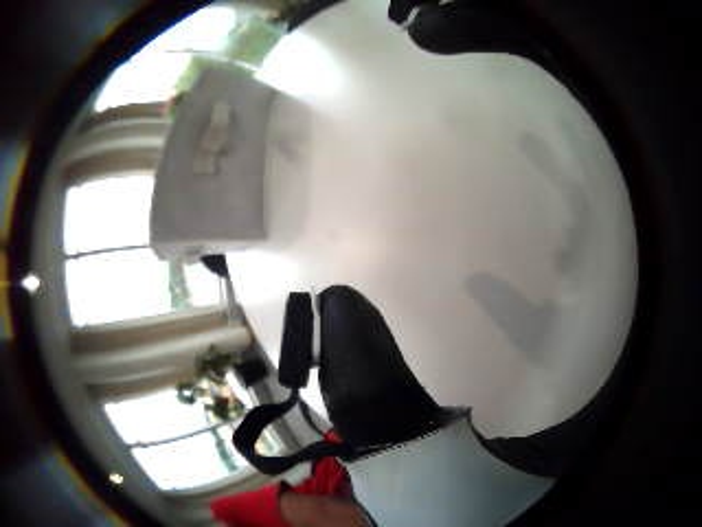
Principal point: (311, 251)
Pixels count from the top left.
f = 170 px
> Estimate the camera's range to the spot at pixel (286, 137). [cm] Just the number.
19.3
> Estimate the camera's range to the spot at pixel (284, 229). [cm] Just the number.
19.5
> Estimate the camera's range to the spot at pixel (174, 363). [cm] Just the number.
131.5
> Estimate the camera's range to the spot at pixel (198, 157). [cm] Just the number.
16.6
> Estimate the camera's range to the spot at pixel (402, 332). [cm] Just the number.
9.9
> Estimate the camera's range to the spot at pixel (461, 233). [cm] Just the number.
7.4
